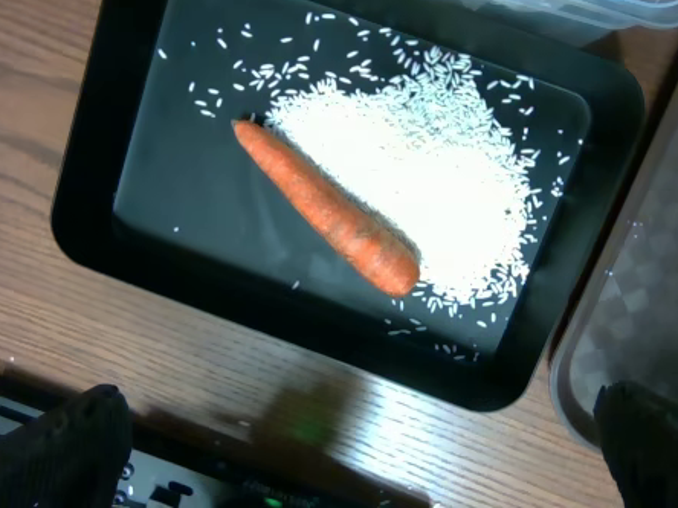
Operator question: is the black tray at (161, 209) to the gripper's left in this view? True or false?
True
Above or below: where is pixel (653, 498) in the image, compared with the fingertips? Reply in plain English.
In the image, pixel (653, 498) is below the fingertips.
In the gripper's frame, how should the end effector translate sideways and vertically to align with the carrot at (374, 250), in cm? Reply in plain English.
The alignment correction needed for the carrot at (374, 250) in the gripper's own frame is 0.9 centimetres right and 5.3 centimetres down.
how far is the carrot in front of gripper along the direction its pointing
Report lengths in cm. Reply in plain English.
16.5 centimetres along the approach axis.
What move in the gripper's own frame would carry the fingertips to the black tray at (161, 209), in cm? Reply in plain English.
You'd move 12.0 centimetres left, 4.6 centimetres down and 20.6 centimetres forward.
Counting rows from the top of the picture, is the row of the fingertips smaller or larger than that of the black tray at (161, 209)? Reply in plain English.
The row number is larger for the fingertips.
